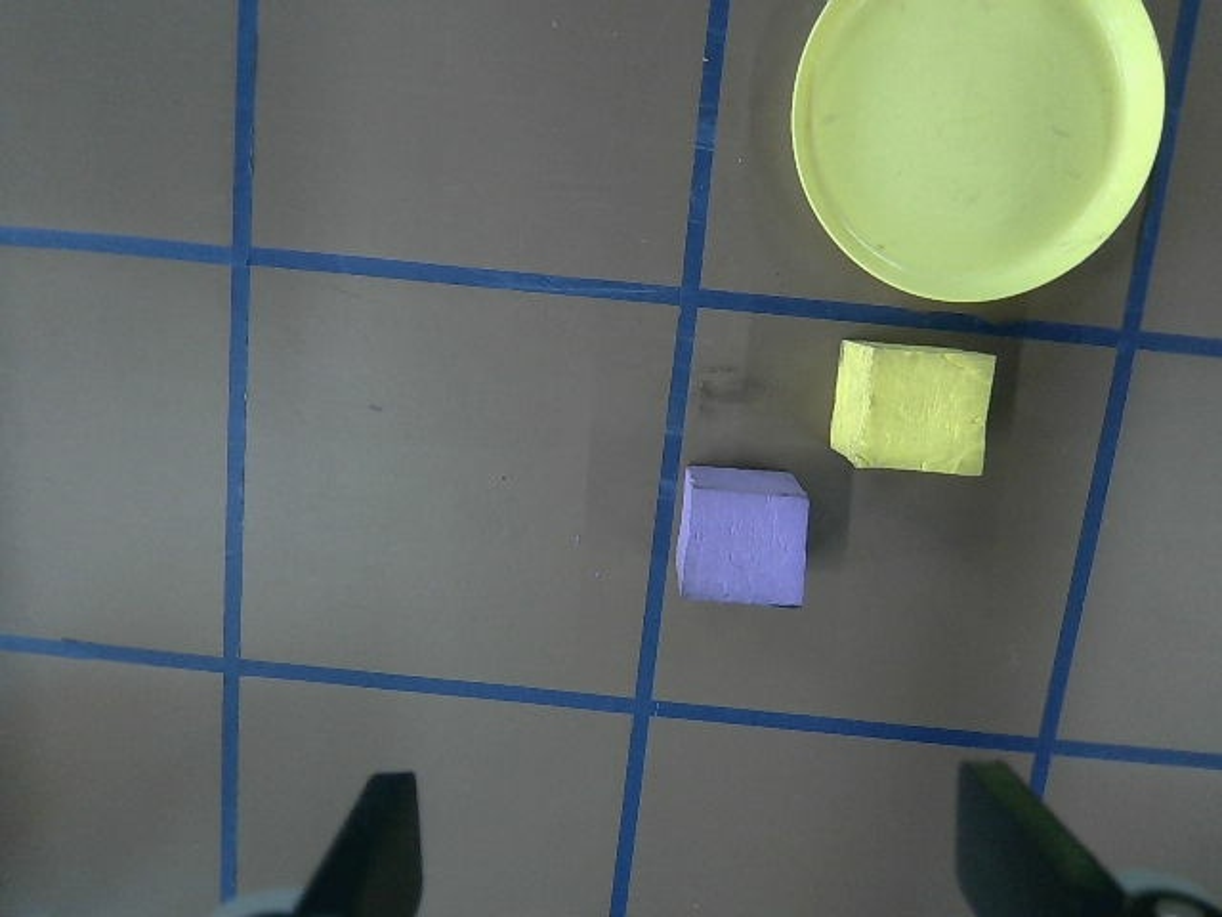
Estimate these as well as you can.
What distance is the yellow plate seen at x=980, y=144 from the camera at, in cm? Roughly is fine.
It's roughly 45 centimeters from the lens.
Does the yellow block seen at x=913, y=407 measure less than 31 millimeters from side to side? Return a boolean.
false
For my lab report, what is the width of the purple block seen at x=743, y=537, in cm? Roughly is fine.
About 6 centimeters.
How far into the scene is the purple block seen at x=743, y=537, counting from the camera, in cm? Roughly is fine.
About 44 centimeters from the camera.
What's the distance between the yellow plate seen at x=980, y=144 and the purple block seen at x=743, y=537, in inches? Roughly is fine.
The distance is about 9 inches.
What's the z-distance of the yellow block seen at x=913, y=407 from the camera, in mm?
It's 424 millimeters away.
